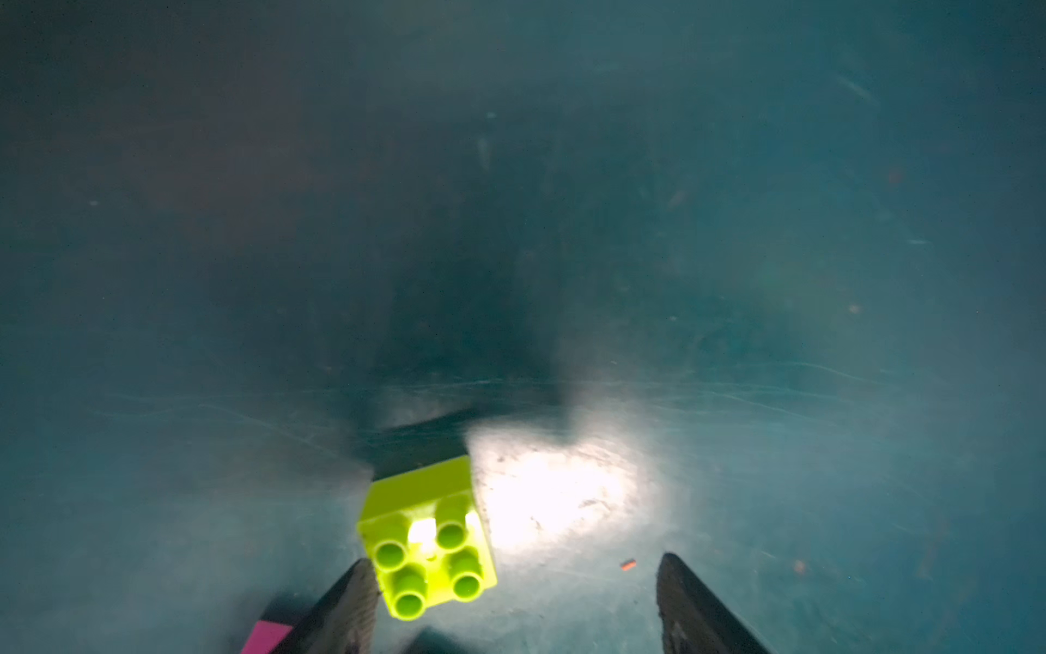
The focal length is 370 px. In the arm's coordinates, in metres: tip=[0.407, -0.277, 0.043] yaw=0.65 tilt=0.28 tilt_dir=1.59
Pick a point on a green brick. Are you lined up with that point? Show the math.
Green brick: at (426, 537)
Spot straight below the gripper: (506, 482)
Offset right in the picture ≈ -0.025 m
Offset up in the picture ≈ -0.003 m
Picture right, in the arm's axes = (cos(yaw), sin(yaw)) = (cos(0.65), sin(0.65)) = (0.796, 0.605)
Picture up, in the arm's axes = (-sin(yaw), cos(yaw)) = (-0.605, 0.796)
Move = offset right × picture right + offset up × picture up = -0.025 × (0.796, 0.605) + (-0.003) × (-0.605, 0.796) = (-0.018, -0.018) m
New position = tip + move = (0.407, -0.277) + (-0.018, -0.018) = (0.389, -0.295) m
Length of the move = √((-0.018)² + (-0.018)²) = 0.025 m
Lined up (within 0.02 m)? 0.025 ≥ 0.02, so no
